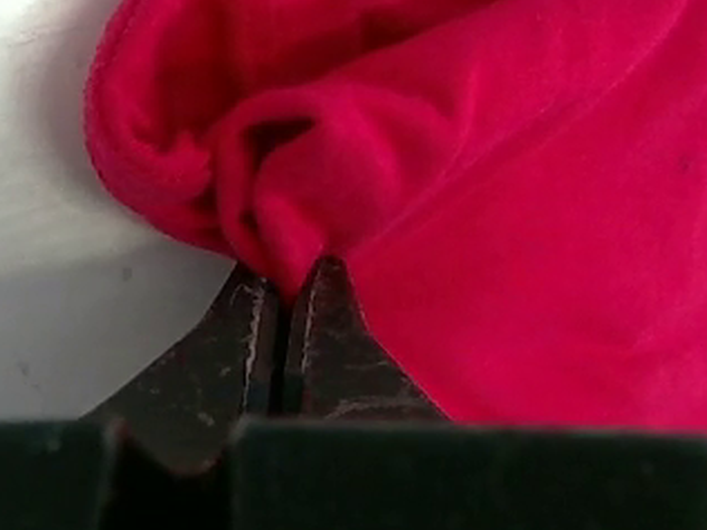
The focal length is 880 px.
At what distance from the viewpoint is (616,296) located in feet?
0.651

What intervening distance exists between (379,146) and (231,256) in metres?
0.029

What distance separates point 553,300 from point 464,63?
66 millimetres

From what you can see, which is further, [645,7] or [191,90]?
[645,7]

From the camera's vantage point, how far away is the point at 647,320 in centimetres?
20.9

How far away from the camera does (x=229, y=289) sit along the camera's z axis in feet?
0.415

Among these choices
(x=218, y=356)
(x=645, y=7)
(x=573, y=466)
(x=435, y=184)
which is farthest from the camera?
(x=645, y=7)

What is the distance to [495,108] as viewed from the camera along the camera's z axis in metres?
0.146

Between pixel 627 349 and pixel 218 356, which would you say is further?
pixel 627 349

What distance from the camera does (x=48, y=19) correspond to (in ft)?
0.372

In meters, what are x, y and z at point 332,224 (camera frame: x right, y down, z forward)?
(-0.003, -0.006, 0.133)

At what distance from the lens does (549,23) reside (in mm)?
150

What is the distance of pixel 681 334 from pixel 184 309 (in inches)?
5.36

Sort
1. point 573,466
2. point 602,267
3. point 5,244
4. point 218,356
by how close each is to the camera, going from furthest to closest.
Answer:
point 602,267 > point 5,244 > point 218,356 > point 573,466

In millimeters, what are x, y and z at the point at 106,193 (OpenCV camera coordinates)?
(-36, -11, 128)

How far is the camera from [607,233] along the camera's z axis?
19.0 centimetres

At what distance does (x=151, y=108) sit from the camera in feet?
0.397

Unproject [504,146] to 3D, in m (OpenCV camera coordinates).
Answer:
(0.027, -0.022, 0.159)

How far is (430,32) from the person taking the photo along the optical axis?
0.465 feet

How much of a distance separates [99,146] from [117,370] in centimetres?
3.9

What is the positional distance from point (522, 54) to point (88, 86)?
7.3 centimetres

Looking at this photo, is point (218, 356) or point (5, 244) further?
point (5, 244)

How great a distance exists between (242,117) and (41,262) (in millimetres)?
35
